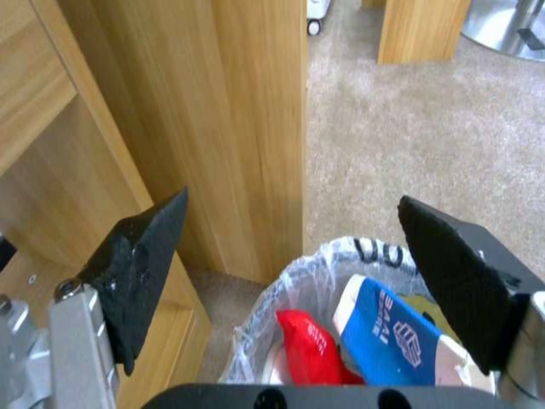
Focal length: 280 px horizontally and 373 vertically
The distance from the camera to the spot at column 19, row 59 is 17 cm.
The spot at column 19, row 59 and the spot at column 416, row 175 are 76 cm apart.
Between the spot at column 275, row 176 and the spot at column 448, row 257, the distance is 29 cm.
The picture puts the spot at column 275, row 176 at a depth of 38 cm.
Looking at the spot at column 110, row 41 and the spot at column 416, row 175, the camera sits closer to the spot at column 110, row 41.
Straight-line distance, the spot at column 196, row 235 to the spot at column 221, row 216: 9 cm.
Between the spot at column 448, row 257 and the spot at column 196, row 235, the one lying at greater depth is the spot at column 196, row 235.
